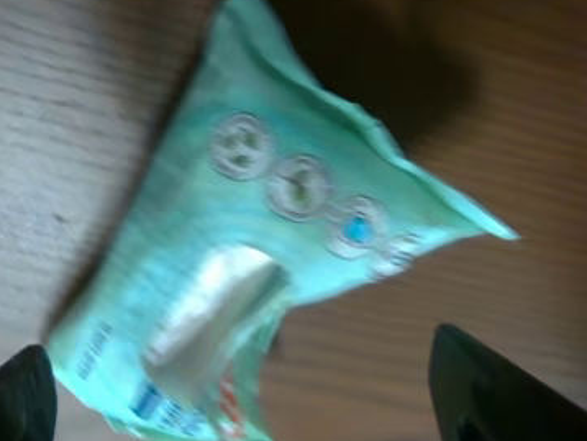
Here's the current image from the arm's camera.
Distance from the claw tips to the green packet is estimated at 38 mm.
